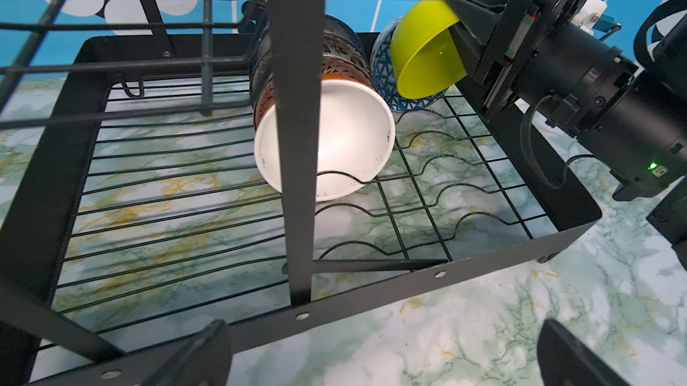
Query: how far up or down should you move the gripper, in its own frame, to line up on the blue-patterned bowl seen at (380, 64)?
Result: 2.0 cm up
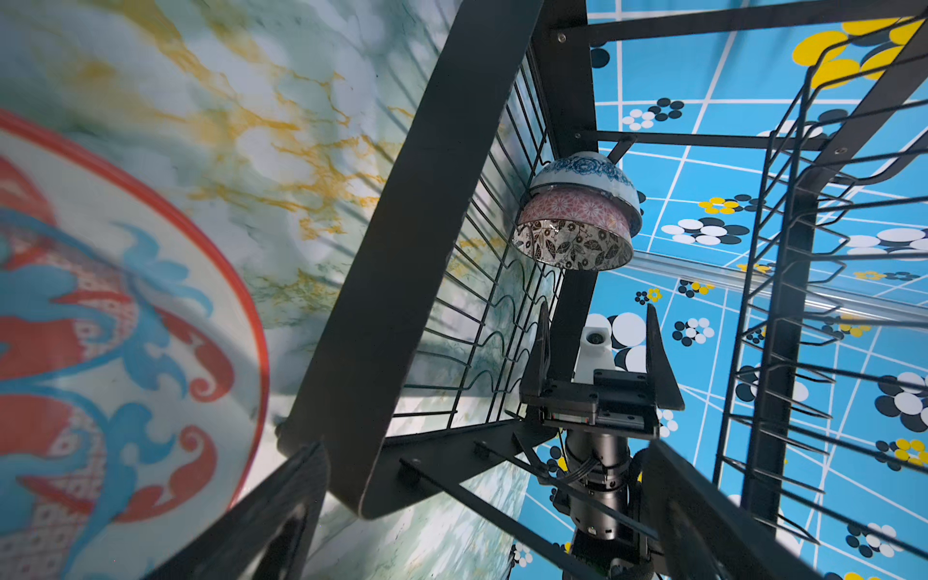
Query: how far up or down should you move the gripper, in its own frame, to line up on the red-and-blue floral bowl seen at (126, 352)?
Result: 2.0 cm up
